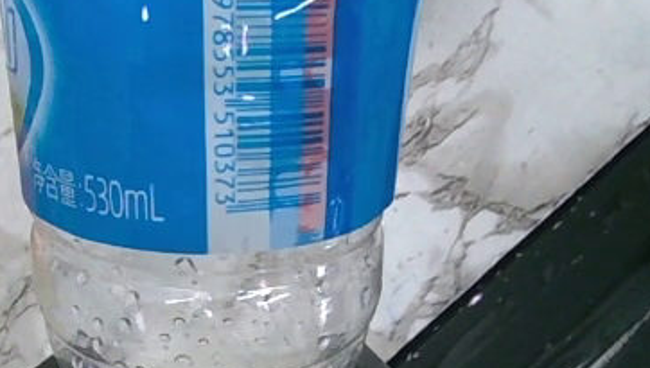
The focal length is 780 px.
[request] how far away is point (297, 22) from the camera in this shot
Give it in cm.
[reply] It's 8.6 cm away.
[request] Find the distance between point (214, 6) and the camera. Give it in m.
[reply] That's 0.083 m.
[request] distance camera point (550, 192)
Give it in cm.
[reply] About 33.5 cm from the camera.
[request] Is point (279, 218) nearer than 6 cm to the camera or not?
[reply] No.
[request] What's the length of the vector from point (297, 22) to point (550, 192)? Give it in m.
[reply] Looks like 0.268 m.
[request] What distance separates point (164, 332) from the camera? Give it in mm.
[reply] 98 mm, roughly.
